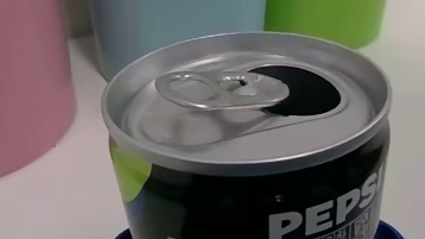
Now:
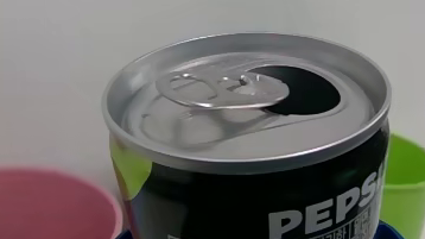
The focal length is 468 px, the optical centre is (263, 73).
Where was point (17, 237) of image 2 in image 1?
out of view
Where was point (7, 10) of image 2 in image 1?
out of view
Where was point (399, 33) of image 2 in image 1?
out of view
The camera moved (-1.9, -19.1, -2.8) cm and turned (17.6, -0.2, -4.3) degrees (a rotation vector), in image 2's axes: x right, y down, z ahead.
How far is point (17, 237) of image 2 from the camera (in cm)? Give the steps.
Match in image 1: out of view, so can't triangulate
Depth by eye ~ 37.5 cm
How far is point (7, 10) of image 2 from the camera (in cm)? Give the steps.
Match in image 1: out of view, so can't triangulate
Depth by eye ~ 35.4 cm
